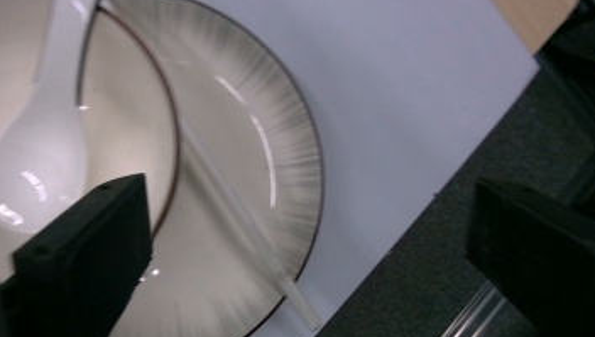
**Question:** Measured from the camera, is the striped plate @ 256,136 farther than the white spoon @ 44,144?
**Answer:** yes

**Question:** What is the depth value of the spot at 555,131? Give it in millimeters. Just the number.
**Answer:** 1087

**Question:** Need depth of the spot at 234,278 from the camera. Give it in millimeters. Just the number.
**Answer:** 190

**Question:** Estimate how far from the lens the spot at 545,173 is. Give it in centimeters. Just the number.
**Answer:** 107.4

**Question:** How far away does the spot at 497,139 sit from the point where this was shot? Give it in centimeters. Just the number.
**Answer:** 103.9

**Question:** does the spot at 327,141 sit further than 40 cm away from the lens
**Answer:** no

